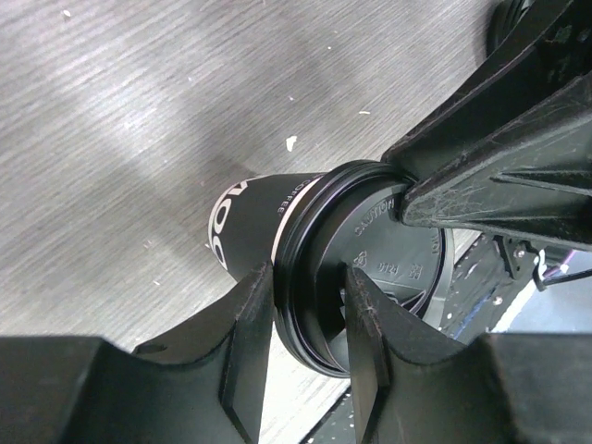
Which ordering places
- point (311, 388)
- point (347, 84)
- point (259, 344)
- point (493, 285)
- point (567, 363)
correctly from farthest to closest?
point (493, 285)
point (311, 388)
point (347, 84)
point (259, 344)
point (567, 363)

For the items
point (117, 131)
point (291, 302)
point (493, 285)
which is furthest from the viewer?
point (493, 285)

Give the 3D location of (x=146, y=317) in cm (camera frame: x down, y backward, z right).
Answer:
(5.3, -22.5, -8.3)

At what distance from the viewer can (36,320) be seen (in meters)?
0.197

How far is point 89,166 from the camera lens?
198 millimetres

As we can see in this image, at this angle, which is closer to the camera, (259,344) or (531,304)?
(259,344)

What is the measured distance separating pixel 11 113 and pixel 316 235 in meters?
0.148

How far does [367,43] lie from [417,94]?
6.1 centimetres

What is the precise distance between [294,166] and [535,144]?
156 millimetres

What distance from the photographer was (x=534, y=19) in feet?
0.489

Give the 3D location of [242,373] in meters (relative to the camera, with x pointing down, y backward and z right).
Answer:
(0.032, -0.084, -0.011)

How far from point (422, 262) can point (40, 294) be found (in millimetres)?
180

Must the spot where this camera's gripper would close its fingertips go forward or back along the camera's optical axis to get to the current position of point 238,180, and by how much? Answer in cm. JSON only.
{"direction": "forward", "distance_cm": 9.2}

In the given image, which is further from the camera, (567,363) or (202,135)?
(202,135)

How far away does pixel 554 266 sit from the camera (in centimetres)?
46.5

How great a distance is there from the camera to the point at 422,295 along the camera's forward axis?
0.166 metres

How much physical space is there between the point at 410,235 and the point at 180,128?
0.136 meters

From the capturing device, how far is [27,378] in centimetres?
3.3

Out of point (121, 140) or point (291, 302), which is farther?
point (121, 140)

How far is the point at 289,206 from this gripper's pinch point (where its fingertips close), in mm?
27

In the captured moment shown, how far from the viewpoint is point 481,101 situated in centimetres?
15.8

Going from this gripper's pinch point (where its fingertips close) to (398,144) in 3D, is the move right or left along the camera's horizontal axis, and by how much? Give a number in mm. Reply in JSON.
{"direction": "right", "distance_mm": 40}

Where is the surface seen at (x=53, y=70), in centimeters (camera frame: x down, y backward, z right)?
(-6.9, -18.5, -11.0)

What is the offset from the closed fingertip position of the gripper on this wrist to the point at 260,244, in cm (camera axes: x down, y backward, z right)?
(-1.0, -1.4, -1.8)

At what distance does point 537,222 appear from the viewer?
0.150 metres

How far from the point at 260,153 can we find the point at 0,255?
14.0 cm

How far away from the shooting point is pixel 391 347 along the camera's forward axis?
7.2 cm
